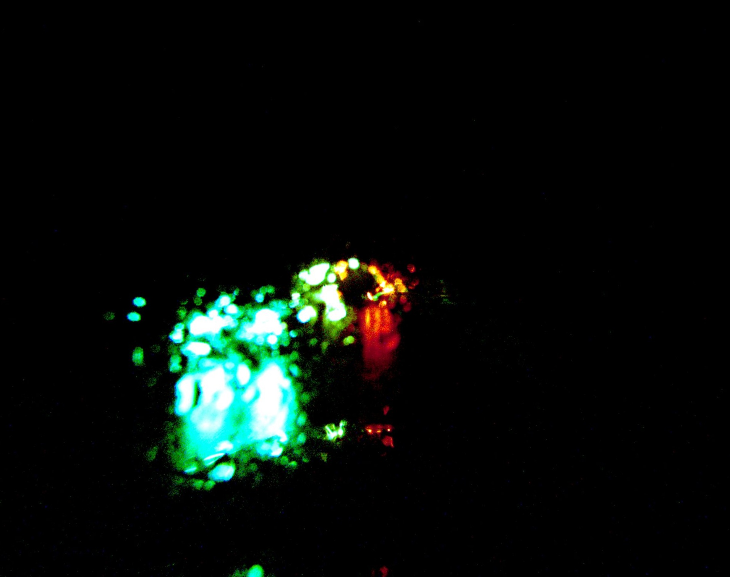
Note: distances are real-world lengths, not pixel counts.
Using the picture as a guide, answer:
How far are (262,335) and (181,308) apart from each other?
5.68 metres

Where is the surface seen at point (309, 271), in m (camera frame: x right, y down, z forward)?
(-11.92, -3.55, 81.23)

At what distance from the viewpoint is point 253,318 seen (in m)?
9.63

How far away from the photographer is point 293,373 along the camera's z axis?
6642mm

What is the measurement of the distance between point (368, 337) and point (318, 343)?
144 cm

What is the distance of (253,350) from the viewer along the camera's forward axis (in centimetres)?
957

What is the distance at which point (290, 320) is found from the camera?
32.9 ft

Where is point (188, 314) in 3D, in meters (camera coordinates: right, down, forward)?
(-6.40, 0.92, 14.15)

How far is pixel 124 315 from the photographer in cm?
1069

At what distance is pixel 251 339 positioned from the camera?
9.55m

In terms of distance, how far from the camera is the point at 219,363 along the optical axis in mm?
7631

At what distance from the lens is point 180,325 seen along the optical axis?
13.5 m

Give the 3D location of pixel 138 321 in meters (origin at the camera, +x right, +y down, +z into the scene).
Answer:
(-6.49, 0.93, 11.29)

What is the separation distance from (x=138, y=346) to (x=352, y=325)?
20.9 ft

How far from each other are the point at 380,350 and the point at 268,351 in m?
2.88

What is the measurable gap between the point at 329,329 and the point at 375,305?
526 inches

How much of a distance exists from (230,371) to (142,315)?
12.9 ft

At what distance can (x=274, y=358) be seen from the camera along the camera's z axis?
7.92 metres
